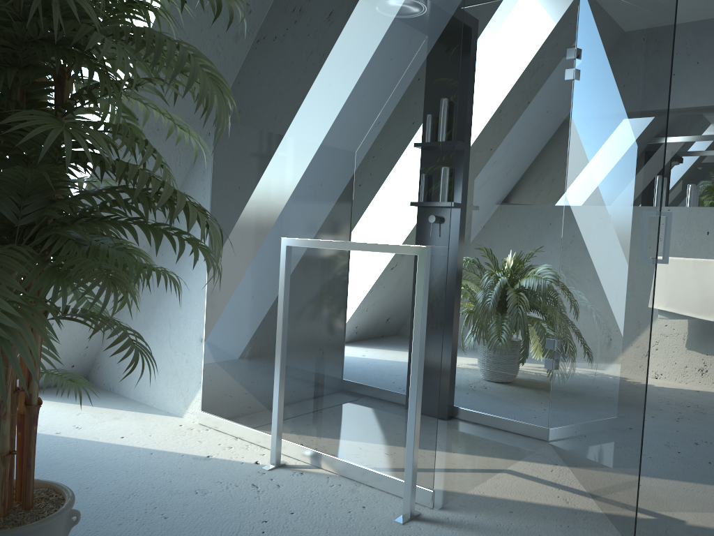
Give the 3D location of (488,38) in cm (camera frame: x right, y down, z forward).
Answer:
(64, -111, 301)

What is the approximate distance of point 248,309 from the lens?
8.50 ft

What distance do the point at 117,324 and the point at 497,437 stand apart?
1.99m

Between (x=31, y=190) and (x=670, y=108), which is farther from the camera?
(x=670, y=108)

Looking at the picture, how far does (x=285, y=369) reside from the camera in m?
2.31

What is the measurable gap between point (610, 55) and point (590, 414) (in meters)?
1.32

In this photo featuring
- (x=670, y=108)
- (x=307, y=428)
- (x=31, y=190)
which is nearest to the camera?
(x=31, y=190)

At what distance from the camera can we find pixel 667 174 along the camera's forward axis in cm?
447

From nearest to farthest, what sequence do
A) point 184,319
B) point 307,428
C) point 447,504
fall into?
1. point 447,504
2. point 307,428
3. point 184,319

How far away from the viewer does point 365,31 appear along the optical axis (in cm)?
221

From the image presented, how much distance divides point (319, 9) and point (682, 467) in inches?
92.9

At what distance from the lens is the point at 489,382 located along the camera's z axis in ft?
9.85

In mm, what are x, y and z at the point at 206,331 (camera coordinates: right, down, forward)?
(-671, 285, 2760)

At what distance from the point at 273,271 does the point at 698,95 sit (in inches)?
134

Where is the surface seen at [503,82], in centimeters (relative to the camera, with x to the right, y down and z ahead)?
(70, -89, 296)

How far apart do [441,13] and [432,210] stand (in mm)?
639

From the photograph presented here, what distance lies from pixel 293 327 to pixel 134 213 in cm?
98

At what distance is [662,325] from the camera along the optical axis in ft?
14.4

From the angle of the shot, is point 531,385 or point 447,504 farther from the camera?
point 531,385

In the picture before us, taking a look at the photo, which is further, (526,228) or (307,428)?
(526,228)

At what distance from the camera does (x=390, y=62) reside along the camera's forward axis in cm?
214

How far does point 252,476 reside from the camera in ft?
7.29

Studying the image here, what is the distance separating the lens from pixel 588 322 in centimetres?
235
